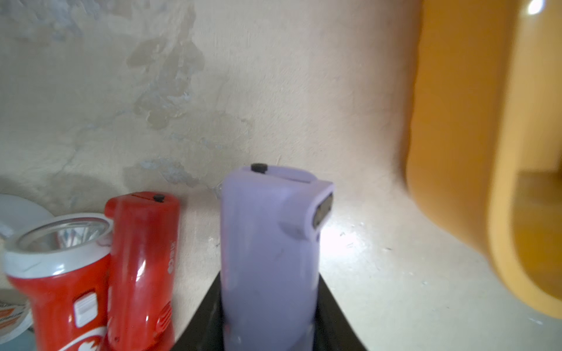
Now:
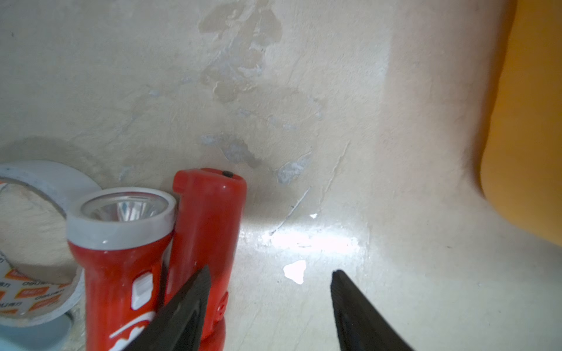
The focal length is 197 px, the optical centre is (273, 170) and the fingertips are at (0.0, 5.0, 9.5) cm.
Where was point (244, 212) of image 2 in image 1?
[182, 229]
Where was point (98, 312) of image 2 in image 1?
[43, 332]
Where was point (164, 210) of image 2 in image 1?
[102, 234]
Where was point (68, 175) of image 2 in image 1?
[20, 207]
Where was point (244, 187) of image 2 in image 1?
[176, 208]
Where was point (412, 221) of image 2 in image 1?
[350, 227]
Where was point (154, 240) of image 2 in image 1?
[90, 262]
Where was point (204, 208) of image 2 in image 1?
[134, 232]
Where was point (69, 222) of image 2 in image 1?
[5, 257]
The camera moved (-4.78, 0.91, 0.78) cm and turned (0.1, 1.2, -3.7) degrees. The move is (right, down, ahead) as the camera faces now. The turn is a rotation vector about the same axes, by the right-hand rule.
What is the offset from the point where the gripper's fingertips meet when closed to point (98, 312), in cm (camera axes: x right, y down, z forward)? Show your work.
Match in image 1: (43, 332)
Lens distortion: small
Without the rotation = (43, 332) rotated by (-0.1, -1.2, 3.7) degrees = (22, 321)
Disparity in x = 22 - 98 = -76 px
Pixels from centre = 22 - 273 = -251 px
Depth = (focal length * move right - pixels from centre * move ahead) / disparity = (197 * (-4.78) - (-251) * 0.78) / (-76) = (-941.66 - (-195.78)) / (-76) = -745.88 / (-76) = 9.8 cm
Right of the camera: about -8.7 cm
Down from the camera: about 6.7 cm
Offset = (right, down, depth) - fingertips = (-8.7, 6.7, 9.8) - (0.0, 5.0, 9.5) = (-8.7, 1.7, 0.3) cm
Would closing now pinch that exact spot? no
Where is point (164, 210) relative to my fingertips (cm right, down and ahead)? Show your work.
Match in image 1: (102, 234)
Lens distortion: small
Without the rotation = (102, 234) rotated by (-0.1, -1.2, 3.7) degrees = (91, 224)
Disparity in x = 91 - 164 = -73 px
Pixels from centre = 91 - 273 = -182 px
Depth = (focal length * move right - pixels from centre * move ahead) / disparity = (197 * (-4.78) - (-182) * 0.78) / (-73) = (-941.66 - (-141.96)) / (-73) = -799.7 / (-73) = 11.0 cm
Right of the camera = (x - centre x) * depth / focal length = (164 - 273) * 11.0 / 197 = -6.1 cm
Down from the camera = (y - centre y) * depth / focal length = (210 - 170) * 11.0 / 197 = 2.2 cm
Offset = (right, down, depth) - fingertips = (-6.1, 2.2, 11.0) - (0.0, 5.0, 9.5) = (-6.1, -2.8, 1.5) cm
Would closing now pinch that exact spot? no
